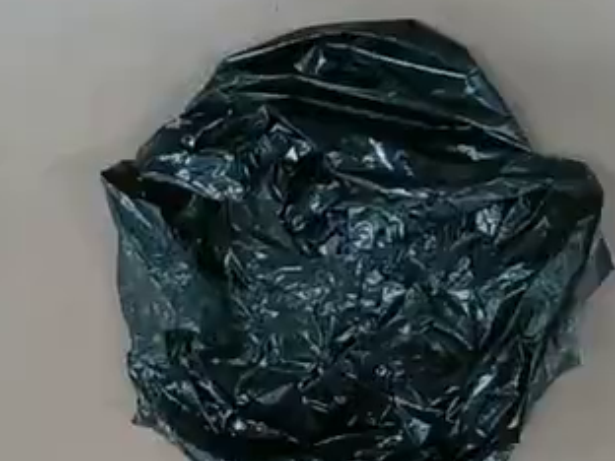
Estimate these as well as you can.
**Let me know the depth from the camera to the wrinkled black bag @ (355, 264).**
I'd estimate 21.6 in.

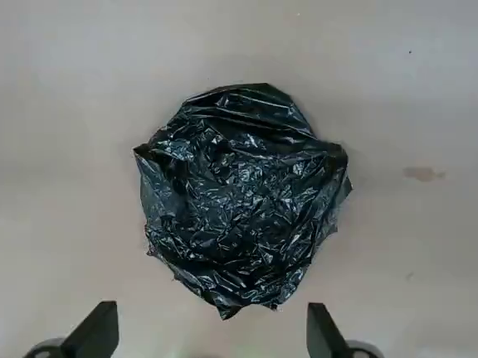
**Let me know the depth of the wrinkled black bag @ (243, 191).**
I'd estimate 21.4 in.

